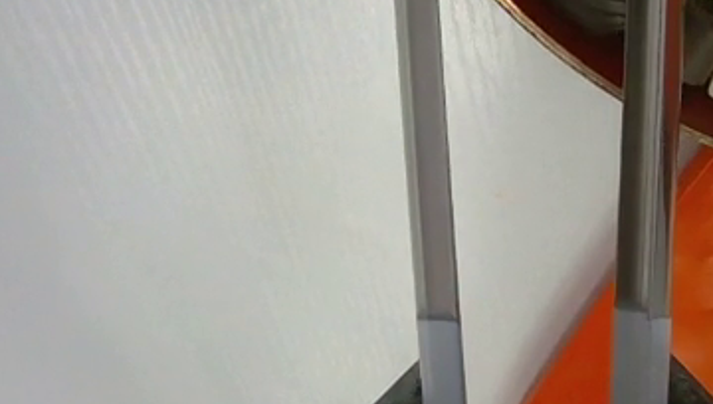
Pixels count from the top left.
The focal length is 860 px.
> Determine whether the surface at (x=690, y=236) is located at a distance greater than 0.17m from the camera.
Yes.
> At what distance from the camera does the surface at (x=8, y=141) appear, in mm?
278
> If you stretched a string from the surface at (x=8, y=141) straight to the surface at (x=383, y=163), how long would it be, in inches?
4.3
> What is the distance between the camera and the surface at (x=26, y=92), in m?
0.265
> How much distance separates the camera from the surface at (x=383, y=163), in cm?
25.6
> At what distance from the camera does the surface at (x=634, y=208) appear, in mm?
101
